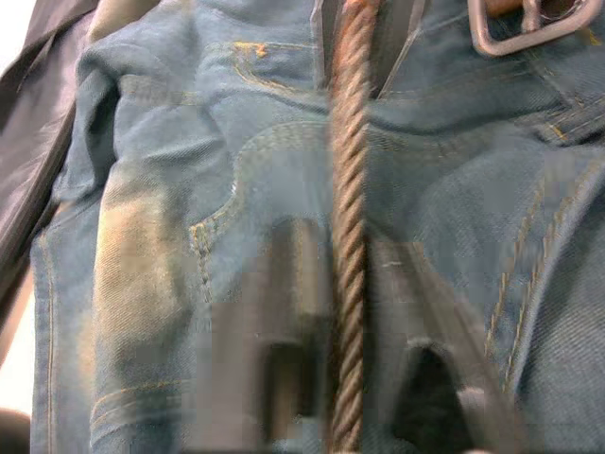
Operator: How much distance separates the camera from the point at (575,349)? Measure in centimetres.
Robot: 10.5 centimeters
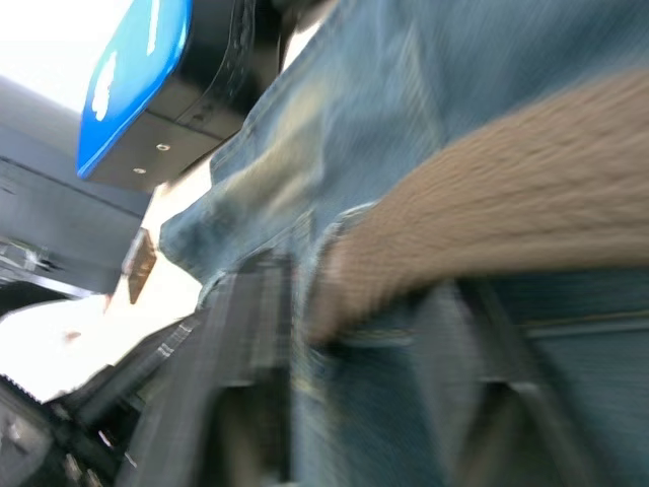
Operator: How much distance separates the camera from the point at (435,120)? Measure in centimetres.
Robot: 16.6 centimeters
